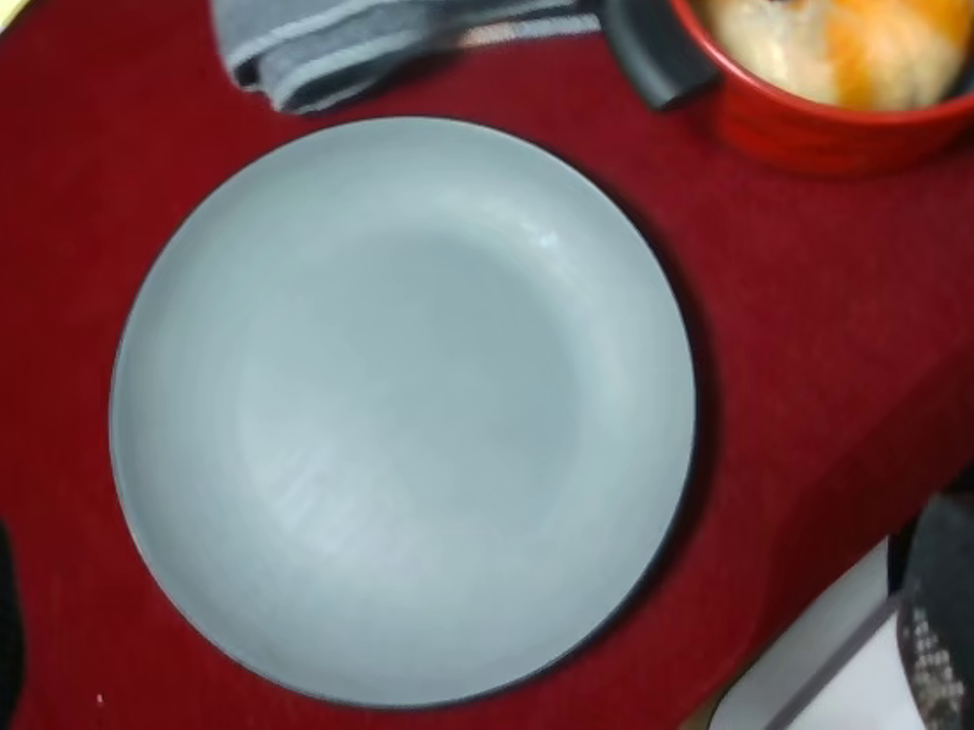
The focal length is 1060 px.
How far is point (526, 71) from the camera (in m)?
0.439
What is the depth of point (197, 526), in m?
0.404
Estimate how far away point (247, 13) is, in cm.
42.4
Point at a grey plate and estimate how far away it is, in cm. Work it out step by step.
Position in the image: (405, 405)
Edge pixels: (111, 413), (693, 413)
Size in the image = 693 - 111 = 582 px
True size ≈ 21.8 cm
Depth = focal length * true size / size in the image = 1060 * 21.8 / 582 = 39.7 cm
